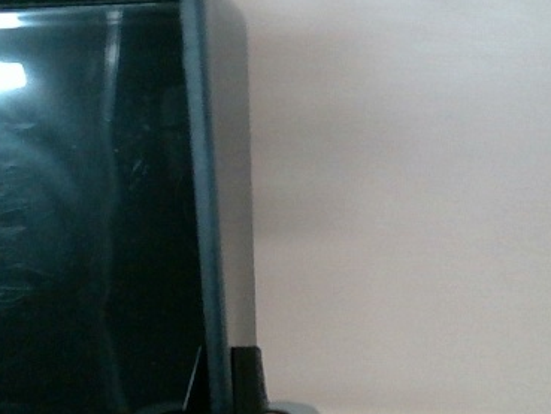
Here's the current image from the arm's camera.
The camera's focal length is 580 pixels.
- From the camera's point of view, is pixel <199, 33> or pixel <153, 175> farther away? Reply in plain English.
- Of the pair pixel <153, 175> and pixel <199, 33>, the one farther out is pixel <153, 175>.
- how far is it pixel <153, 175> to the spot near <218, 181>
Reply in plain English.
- The distance from pixel <153, 175> to the spot near <218, 181> is 10.4 cm.
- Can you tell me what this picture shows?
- A close, slightly blurry view of a glossy black surface with a dark raised edge on the left, beside a plain pale pinkish-beige surface on the right.
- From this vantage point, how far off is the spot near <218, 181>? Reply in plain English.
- From the lens, the spot near <218, 181> is about 11.7 cm away.
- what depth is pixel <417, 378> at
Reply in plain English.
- Measured from the camera, pixel <417, 378> is 39.0 cm away.
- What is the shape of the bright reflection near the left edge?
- a small, roughly rectangular patch
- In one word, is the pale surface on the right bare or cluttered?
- Bare
